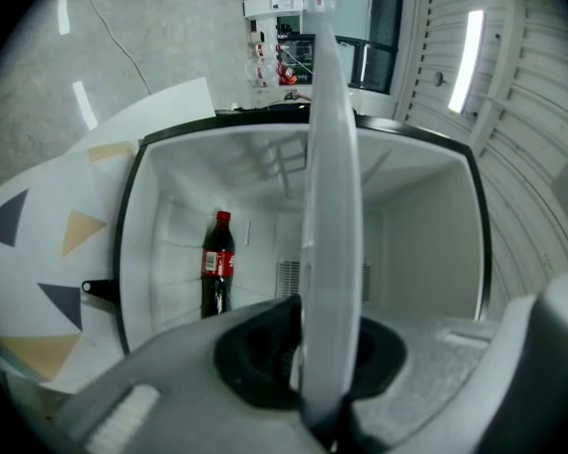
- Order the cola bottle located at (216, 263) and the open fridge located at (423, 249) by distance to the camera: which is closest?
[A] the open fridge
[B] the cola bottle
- A
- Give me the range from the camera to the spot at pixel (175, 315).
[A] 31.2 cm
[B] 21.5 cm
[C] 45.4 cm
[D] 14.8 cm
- B
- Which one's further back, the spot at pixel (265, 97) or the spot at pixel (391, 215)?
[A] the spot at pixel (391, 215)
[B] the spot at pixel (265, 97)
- B
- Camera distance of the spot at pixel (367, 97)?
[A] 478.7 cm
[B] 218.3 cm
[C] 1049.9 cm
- B
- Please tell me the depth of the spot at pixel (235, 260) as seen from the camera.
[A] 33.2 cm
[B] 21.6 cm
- A
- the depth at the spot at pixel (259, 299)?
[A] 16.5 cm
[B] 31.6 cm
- B
